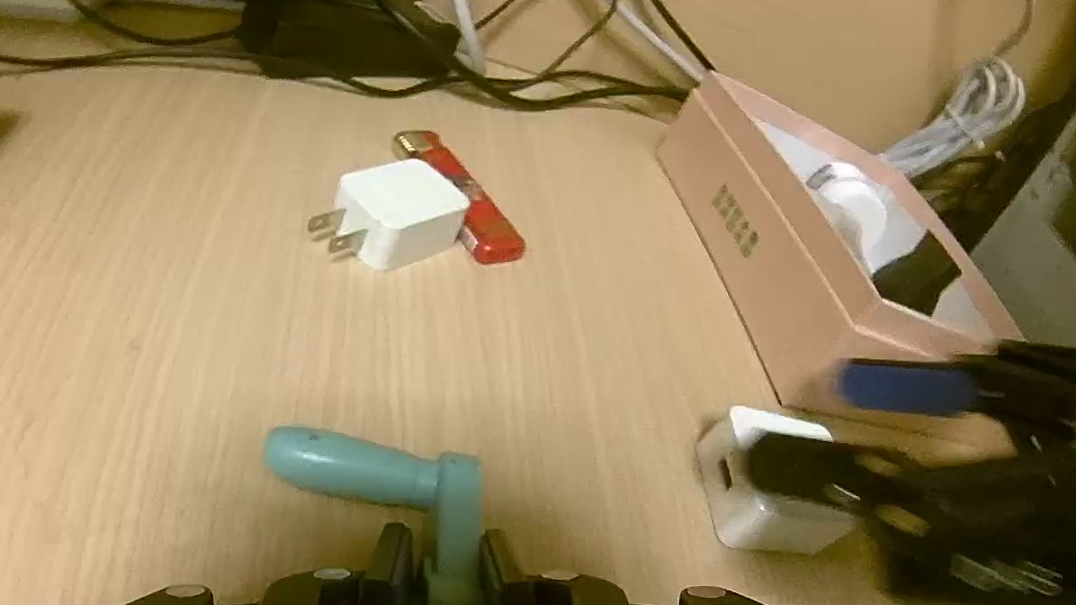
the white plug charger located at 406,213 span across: 0.047 meters.
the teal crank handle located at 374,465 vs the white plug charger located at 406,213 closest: The teal crank handle.
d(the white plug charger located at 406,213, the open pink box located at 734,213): 0.183 meters.
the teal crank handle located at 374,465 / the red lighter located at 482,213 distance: 0.140 meters.
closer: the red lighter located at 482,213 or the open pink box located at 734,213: The red lighter.
